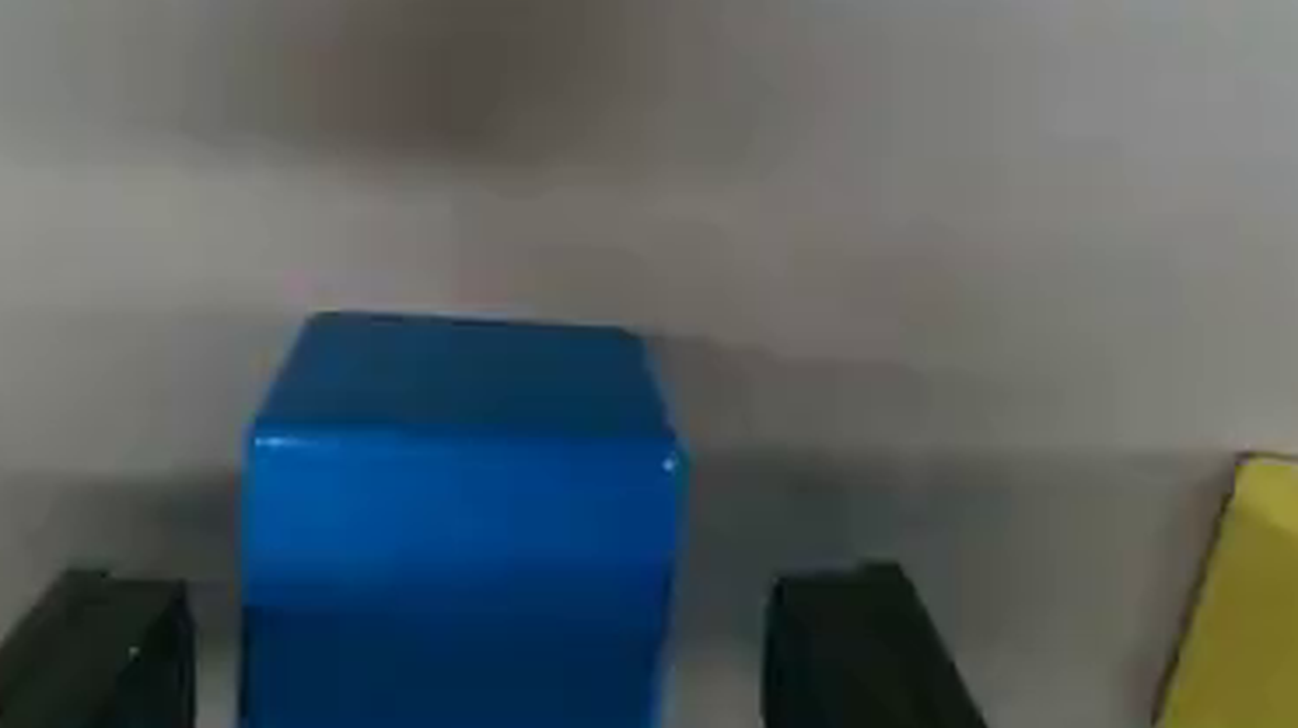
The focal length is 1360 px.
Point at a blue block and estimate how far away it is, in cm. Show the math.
Position in the image: (467, 488)
Edges: (241, 569), (668, 582)
Apparent size = √((668 - 241)² + (582 - 569)²) = 427 px
Real size ≈ 4.7 cm
Depth = focal length × real size / apparent size = 1360 × 4.7 / 427 = 15.0 cm
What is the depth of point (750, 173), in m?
0.191
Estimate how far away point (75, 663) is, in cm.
11.5
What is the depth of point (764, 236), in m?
0.192
